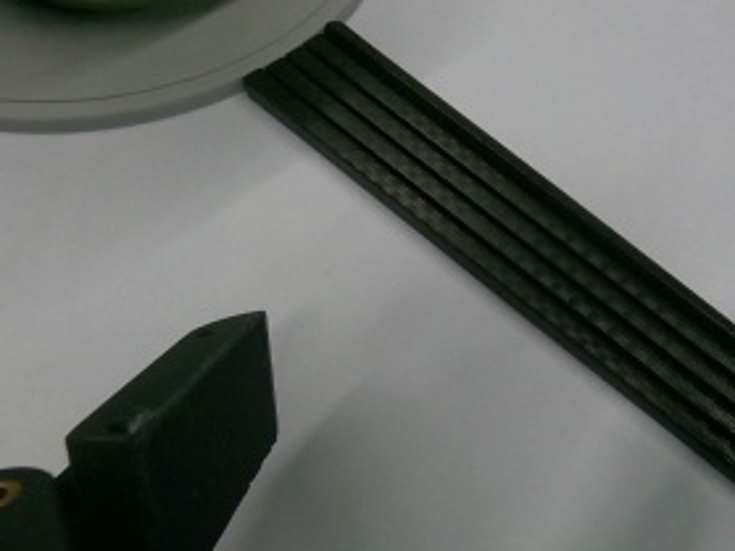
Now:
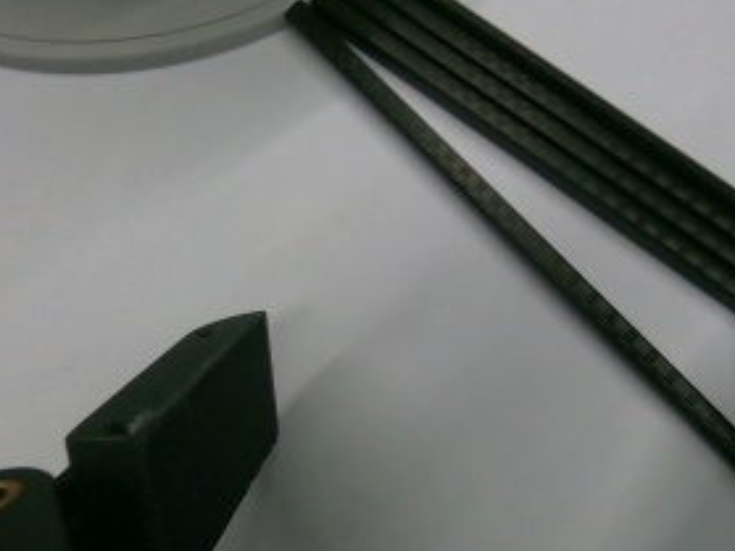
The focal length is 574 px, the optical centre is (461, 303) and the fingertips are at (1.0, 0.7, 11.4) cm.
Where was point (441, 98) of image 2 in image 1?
[389, 171]
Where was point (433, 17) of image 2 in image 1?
[382, 88]
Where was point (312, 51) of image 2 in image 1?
[271, 114]
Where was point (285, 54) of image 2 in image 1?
[244, 116]
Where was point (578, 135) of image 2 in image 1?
[519, 214]
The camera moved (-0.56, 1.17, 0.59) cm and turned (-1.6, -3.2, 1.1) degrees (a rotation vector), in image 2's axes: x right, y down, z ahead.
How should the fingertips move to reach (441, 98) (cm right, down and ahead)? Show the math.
Match in image 1: (389, 171)
Lens distortion: small
With the camera's turn undone = (389, 171) rotated by (1.6, 3.2, -1.1) degrees = (418, 156)
Disparity in y = 156 − 98 = 58 px
Pixels from centre = 156 − 303 = -147 px
Depth = (focal length × move down − pixels from centre × move ahead) / disparity = (574 × 1.17 − (-147) × 0.59) / 58 = (671.58 − (-86.73)) / 58 = 758.31 / 58 = 13.1 cm
Right of the camera = (x − centre x) × depth / focal length = (441 − 461) × 13.1 / 574 = -0.5 cm
Down from the camera = (y − centre y) × depth / focal length = (98 − 303) × 13.1 / 574 = -4.7 cm
Offset = (right, down, depth) − fingertips = (-0.5, -4.7, 13.1) − (1.0, 0.7, 11.4) = (-1.5, -5.4, 1.7) cm
Between the fingers? no
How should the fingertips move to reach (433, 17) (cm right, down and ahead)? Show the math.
Match in image 1: (382, 88)
Lens distortion: small
With the camera's turn undone = (382, 88) rotated by (1.6, 3.2, -1.1) degrees = (409, 72)
Disparity in y = 72 − 17 = 55 px
Pixels from centre = 72 − 303 = -231 px
Depth = (focal length × move down − pixels from centre × move ahead) / disparity = (574 × 1.17 − (-231) × 0.59) / 55 = (671.58 − (-136.29)) / 55 = 807.87 / 55 = 14.7 cm
Right of the camera = (x − centre x) × depth / focal length = (433 − 461) × 14.7 / 574 = -0.7 cm
Down from the camera = (y − centre y) × depth / focal length = (17 − 303) × 14.7 / 574 = -7.3 cm
Offset = (right, down, depth) − fingertips = (-0.7, -7.3, 14.7) − (1.0, 0.7, 11.4) = (-1.7, -8.0, 3.3) cm
Between the fingers? no
